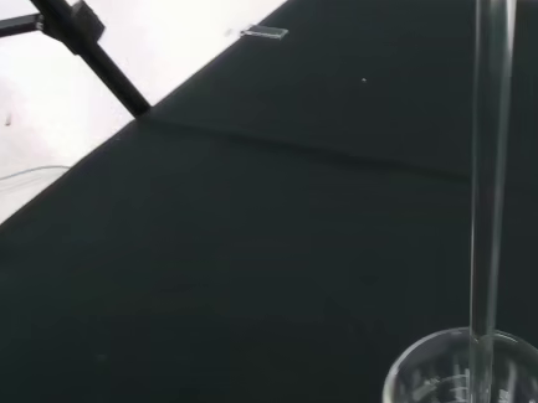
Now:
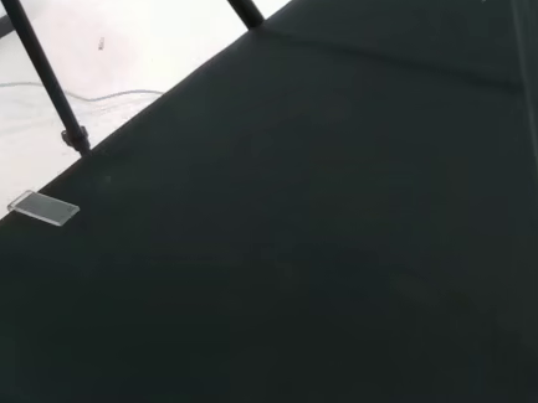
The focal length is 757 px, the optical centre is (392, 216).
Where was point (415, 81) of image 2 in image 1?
[296, 164]
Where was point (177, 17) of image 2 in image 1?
[87, 90]
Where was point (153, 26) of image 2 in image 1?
[63, 100]
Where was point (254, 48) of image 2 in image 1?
[136, 139]
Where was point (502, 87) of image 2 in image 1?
[378, 166]
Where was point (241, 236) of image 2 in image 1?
[116, 333]
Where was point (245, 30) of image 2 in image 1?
[131, 118]
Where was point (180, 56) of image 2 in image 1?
[92, 128]
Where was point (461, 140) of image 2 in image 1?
[338, 221]
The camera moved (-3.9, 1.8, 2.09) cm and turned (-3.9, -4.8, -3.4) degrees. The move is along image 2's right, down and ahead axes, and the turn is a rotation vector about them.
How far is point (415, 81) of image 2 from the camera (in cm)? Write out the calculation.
In image 1: (296, 164)
Lens distortion: small
Corrected for the turn = (296, 164) rotated by (3.9, 4.8, 3.4) degrees = (364, 109)
Shift in x = 364 - 415 = -51 px
Pixels from centre = 364 - 392 = -28 px
Depth = (focal length × move right - pixels from centre × move ahead) / shift = (757 × (-3.9) - (-28) × 2.09) / (-51) = (-2952.3 - (-58.52)) / (-51) = -2893.78 / (-51) = 56.7 cm
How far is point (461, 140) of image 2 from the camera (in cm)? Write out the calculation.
In image 1: (338, 221)
Lens distortion: small
Corrected for the turn = (338, 221) rotated by (3.9, 4.8, 3.4) degrees = (403, 168)
Shift in x = 403 - 461 = -58 px
Pixels from centre = 403 - 392 = 11 px
Depth = (focal length × move right - pixels from centre × move ahead) / shift = (757 × (-3.9) - 11 × 2.09) / (-58) = (-2952.3 - 22.99) / (-58) = -2975.29 / (-58) = 51.3 cm
